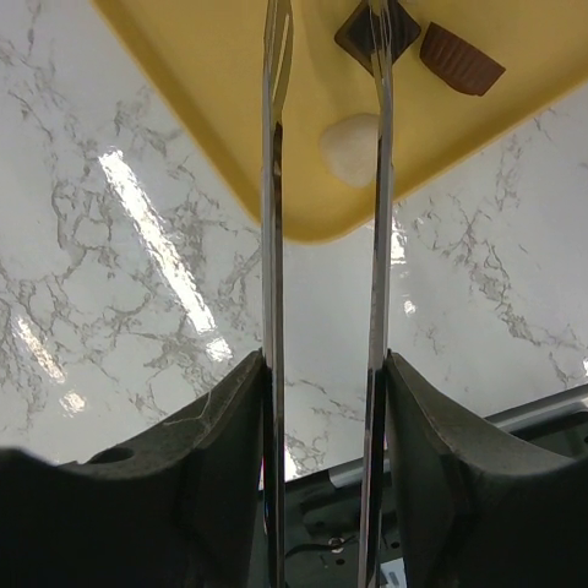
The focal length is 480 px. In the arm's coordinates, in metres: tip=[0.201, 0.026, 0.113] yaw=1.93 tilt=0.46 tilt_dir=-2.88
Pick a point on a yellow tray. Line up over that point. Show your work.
Yellow tray: at (197, 48)
Where the gripper would land: (315, 254)
Gap right in the image ≈ -0.049 m
Gap up in the image ≈ 0.095 m
Image right, in the arm's axes = (cos(yaw), sin(yaw)) = (cos(1.93), sin(1.93)) = (-0.352, 0.936)
Image up, in the arm's axes = (-sin(yaw), cos(yaw)) = (-0.936, -0.352)
Move = gap right · image right + gap up · image up = -0.049 · (-0.352, 0.936) + 0.095 · (-0.936, -0.352) = (-0.072, -0.079) m
Goal = tip + move = (0.201, 0.026) + (-0.072, -0.079) = (0.129, -0.053) m
Length of the move = √((-0.072)² + (-0.079)²) = 0.107 m
Lined up before moving (within 0.02 m)? 0.107 ≥ 0.02, so no
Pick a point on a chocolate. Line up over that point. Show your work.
Chocolate: at (472, 72)
Where the gripper would land: (315, 254)
Gap right in the image ≈ 0.065 m
Gap up in the image ≈ 0.085 m
Image right, in the arm's axes = (cos(yaw), sin(yaw)) = (cos(1.93), sin(1.93)) = (-0.352, 0.936)
Image up, in the arm's axes = (-sin(yaw), cos(yaw)) = (-0.936, -0.352)
Move = gap right · image right + gap up · image up = 0.065 · (-0.352, 0.936) + 0.085 · (-0.936, -0.352) = (-0.102, 0.031) m
Goal = tip + move = (0.201, 0.026) + (-0.102, 0.031) = (0.099, 0.057) m
Length of the move = √((-0.102)² + 0.031²) = 0.107 m
Lined up before moving (within 0.02 m)? 0.107 ≥ 0.02, so no
